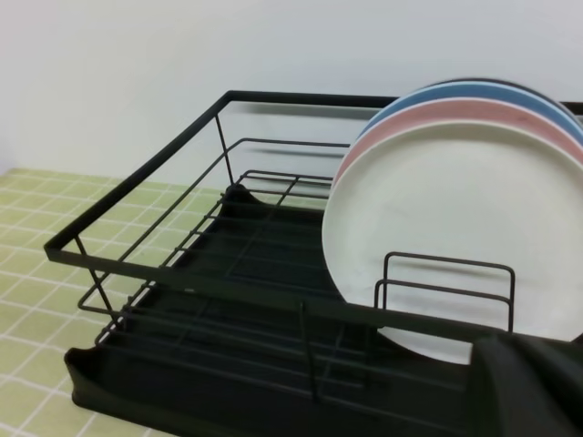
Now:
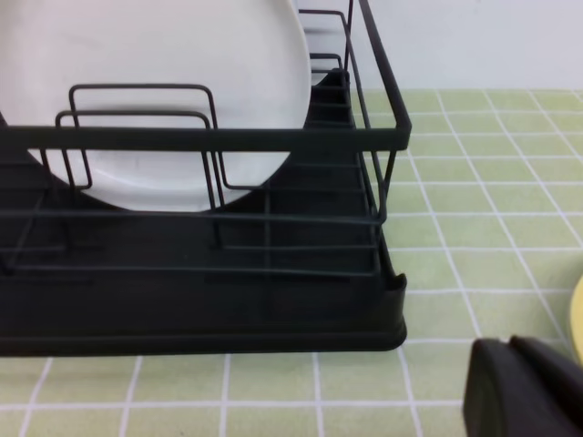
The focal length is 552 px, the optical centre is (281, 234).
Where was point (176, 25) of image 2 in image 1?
[487, 210]
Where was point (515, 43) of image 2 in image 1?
out of view
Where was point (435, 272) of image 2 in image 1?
out of view
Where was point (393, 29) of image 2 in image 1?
out of view
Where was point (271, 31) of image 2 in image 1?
[582, 220]
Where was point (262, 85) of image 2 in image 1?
[564, 265]
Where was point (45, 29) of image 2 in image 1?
[374, 206]
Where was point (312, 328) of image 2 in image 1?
out of view
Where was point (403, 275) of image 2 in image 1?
out of view
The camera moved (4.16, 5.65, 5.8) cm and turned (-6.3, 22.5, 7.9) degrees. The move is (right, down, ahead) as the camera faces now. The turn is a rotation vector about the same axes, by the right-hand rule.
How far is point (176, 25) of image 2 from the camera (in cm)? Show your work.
Same point in image 1: (487, 210)
Lens distortion: small
Without the rotation = (487, 210) rotated by (6.3, -22.5, -7.9) degrees = (254, 139)
Shift in y = 139 - 25 = 114 px
Pixels from centre = 139 - 234 = -95 px
Depth = (focal length * move down - pixels from centre * move ahead) / shift = (552 * 5.65 - (-95) * 5.8) / 114 = (3118.8 - (-551)) / 114 = 3669.8 / 114 = 32.2 cm
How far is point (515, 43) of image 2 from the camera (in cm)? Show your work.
Same point in image 1: out of view, so can't triangulate
Estimated depth ≈ 54.0 cm
